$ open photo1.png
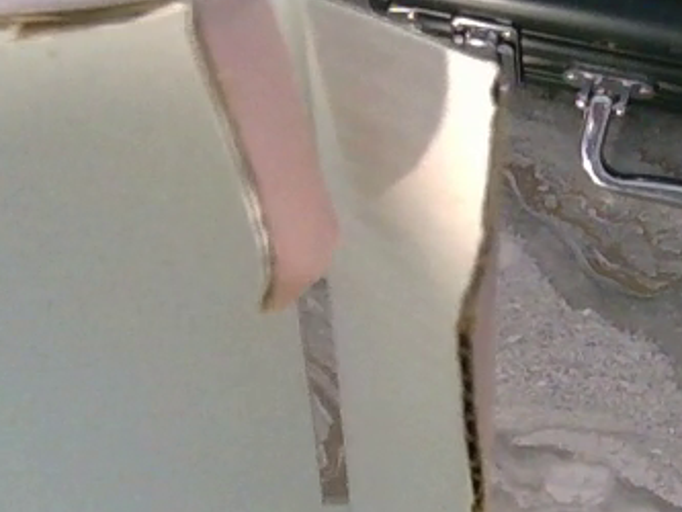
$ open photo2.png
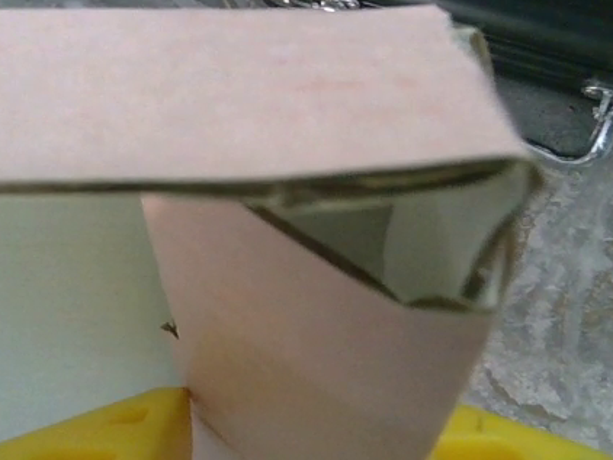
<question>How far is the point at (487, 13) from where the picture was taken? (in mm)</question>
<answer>255</answer>
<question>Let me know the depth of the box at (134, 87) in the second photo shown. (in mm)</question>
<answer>56</answer>
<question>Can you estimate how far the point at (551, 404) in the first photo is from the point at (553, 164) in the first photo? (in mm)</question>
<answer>99</answer>
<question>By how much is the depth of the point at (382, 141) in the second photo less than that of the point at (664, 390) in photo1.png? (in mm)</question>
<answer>232</answer>
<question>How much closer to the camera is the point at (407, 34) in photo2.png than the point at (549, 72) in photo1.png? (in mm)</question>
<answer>248</answer>
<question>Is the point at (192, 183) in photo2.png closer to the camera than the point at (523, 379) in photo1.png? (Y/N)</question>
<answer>Y</answer>
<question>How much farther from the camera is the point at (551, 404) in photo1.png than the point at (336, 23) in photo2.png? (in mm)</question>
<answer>225</answer>
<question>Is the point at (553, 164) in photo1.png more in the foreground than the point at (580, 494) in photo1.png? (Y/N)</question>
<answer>N</answer>
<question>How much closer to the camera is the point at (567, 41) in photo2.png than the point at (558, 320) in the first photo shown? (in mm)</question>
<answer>49</answer>
